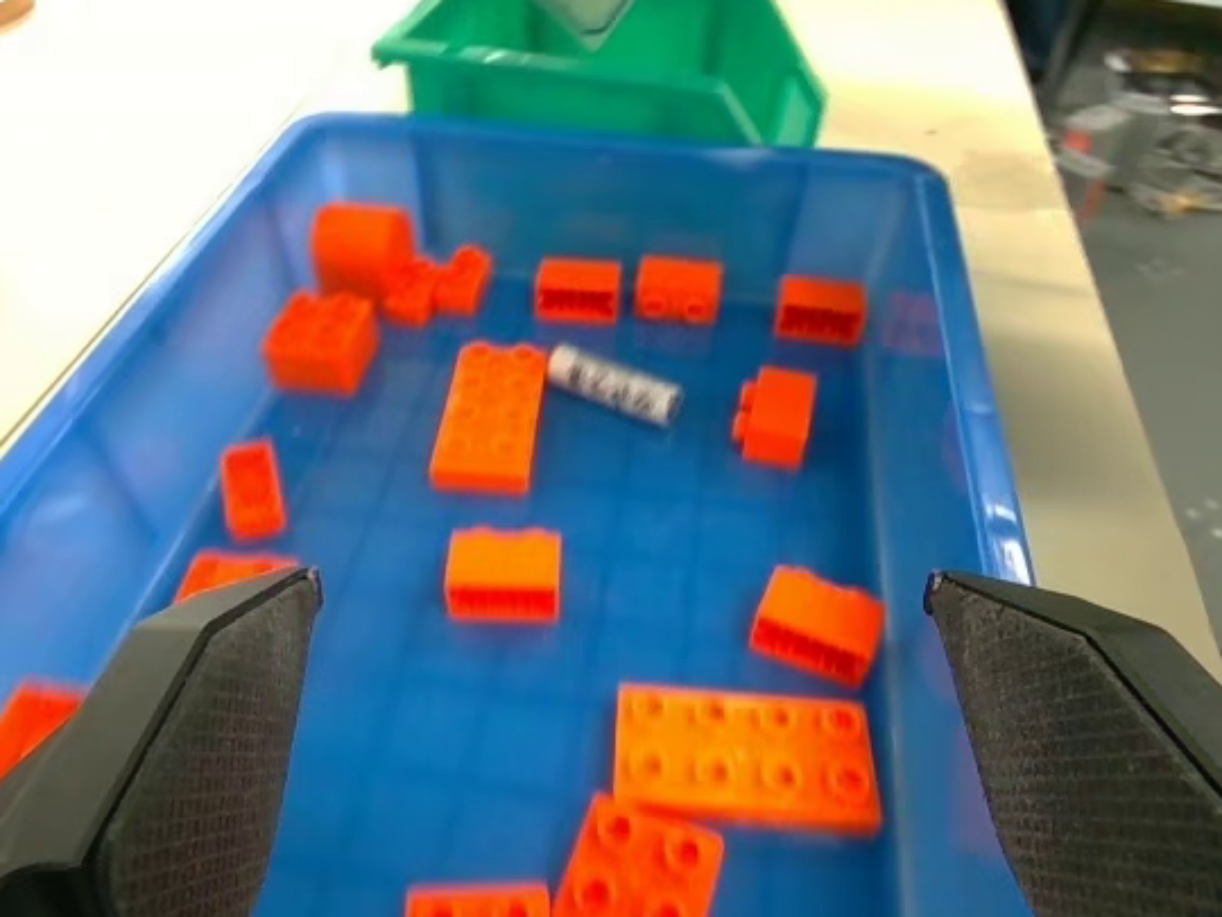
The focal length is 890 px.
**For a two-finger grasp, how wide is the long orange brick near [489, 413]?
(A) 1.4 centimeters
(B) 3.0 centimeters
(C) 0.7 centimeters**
(B)

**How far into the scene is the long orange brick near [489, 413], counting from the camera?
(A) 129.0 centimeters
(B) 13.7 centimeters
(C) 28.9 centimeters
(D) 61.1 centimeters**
(C)

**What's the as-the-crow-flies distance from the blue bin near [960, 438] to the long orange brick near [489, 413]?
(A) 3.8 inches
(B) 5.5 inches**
(B)

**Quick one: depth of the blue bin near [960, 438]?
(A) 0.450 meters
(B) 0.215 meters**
(B)

